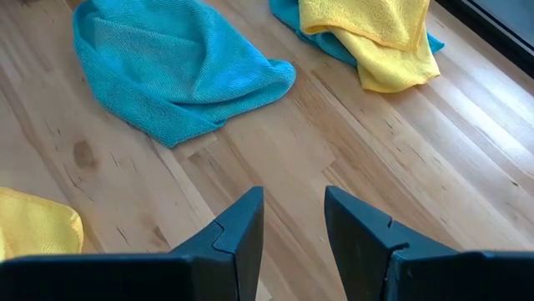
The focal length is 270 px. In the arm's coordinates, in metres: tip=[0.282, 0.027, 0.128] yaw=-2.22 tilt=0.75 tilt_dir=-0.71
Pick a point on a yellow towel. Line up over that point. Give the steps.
Yellow towel: at (42, 230)
Going straight down, the gripper lands at: (274, 231)
Gap right in the picture ≈ -0.190 m
Gap up in the picture ≈ -0.004 m
Picture right, in the arm's axes = (cos(yaw), sin(yaw)) = (cos(-2.22), sin(-2.22)) = (-0.605, -0.797)
Picture up, in the arm's axes = (-sin(yaw), cos(yaw)) = (0.797, -0.605)
Move = gap right × picture right + gap up × picture up = -0.190 × (-0.605, -0.797) + (-0.004) × (0.797, -0.605) = (0.112, 0.154) m
New position = tip + move = (0.282, 0.027) + (0.112, 0.154) = (0.394, 0.181) m
Distance to move = √(0.112² + 0.154²) = 0.190 m
Lined up already (within 0.02 m)? 0.190 ≥ 0.02, so no
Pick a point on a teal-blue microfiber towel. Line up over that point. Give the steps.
Teal-blue microfiber towel: at (178, 74)
Going straight down, the gripper lands at: (274, 231)
Gap right in the picture ≈ -0.099 m
Gap up in the picture ≈ 0.151 m
Picture right, in the arm's axes = (cos(yaw), sin(yaw)) = (cos(-2.22), sin(-2.22)) = (-0.605, -0.797)
Picture up, in the arm's axes = (-sin(yaw), cos(yaw)) = (0.797, -0.605)
Move = gap right × picture right + gap up × picture up = -0.099 × (-0.605, -0.797) + 0.151 × (0.797, -0.605) = (0.180, -0.012) m
New position = tip + move = (0.282, 0.027) + (0.180, -0.012) = (0.462, 0.015) m
Distance to move = √(0.180² + (-0.012)²) = 0.180 m
Lined up already (within 0.02 m)? 0.180 ≥ 0.02, so no
